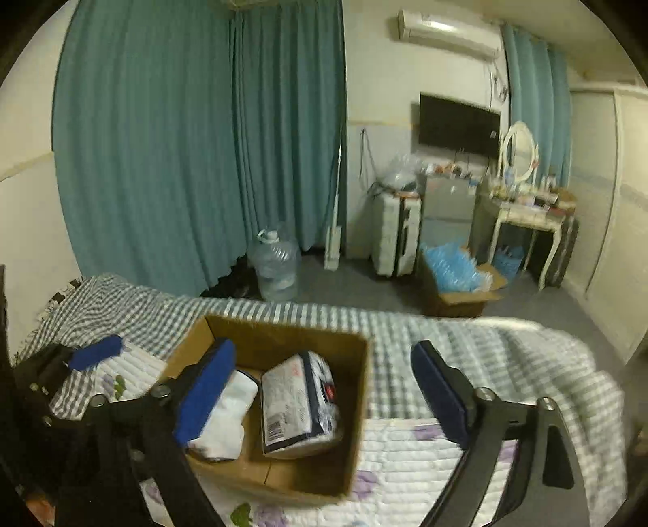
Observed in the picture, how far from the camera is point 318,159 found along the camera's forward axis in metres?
1.872

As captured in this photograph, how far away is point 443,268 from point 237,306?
1.214m

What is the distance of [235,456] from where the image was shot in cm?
21.6

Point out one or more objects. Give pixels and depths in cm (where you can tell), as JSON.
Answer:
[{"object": "white suitcase", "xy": [395, 235], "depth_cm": 161.2}, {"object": "white floral quilt", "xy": [405, 478], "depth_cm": 20.8}, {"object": "water jug", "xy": [276, 264]}, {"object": "dressing table", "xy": [523, 219], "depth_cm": 137.4}, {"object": "grey checked sheet", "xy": [405, 337], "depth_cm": 40.3}, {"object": "open cardboard box", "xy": [357, 405]}]

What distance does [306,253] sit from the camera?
88.89 inches

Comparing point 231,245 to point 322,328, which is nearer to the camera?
point 322,328

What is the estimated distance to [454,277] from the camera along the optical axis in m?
1.295

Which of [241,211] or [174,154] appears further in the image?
[241,211]

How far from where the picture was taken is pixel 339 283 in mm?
1821

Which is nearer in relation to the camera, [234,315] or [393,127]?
[234,315]

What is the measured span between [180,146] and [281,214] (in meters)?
1.091

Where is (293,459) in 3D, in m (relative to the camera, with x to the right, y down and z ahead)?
(-0.036, 0.226, 0.237)

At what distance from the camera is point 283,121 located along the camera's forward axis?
1.708 meters

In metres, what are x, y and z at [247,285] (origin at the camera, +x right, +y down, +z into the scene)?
(-0.545, 0.096, 1.735)

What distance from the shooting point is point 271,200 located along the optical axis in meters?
2.046

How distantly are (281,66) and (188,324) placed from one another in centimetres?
203.3

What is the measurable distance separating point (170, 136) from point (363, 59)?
4.877ft

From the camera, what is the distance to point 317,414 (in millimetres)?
213
